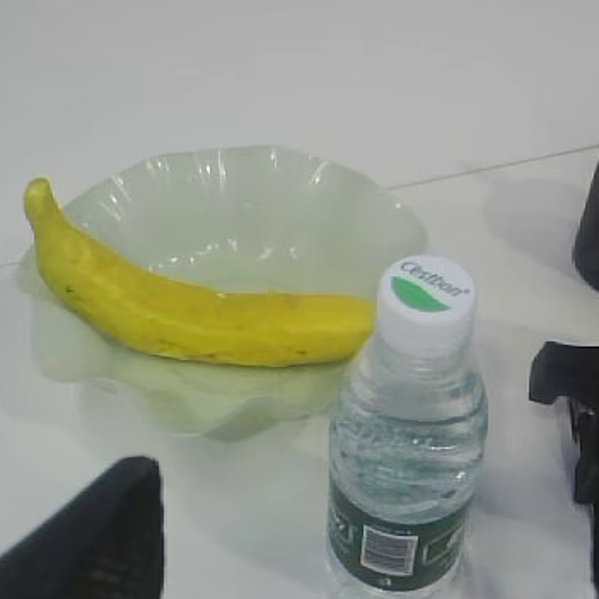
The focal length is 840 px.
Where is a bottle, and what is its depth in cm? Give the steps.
Pixel: (410, 415)
Edges: (332, 425), (482, 451)
Size in the image = √((482 − 332)² + (451 − 425)²) = 152 px
Physical size ≈ 5.5 cm
Distance = focal length × physical size ÷ size in the image = 840 × 5.5 ÷ 152 = 30.4 cm
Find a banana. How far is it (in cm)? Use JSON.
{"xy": [161, 316], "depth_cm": 45.0}
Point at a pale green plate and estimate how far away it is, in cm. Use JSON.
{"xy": [232, 219], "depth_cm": 53.1}
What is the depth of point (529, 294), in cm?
52.8
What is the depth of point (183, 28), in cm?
75.8
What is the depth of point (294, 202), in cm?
52.9
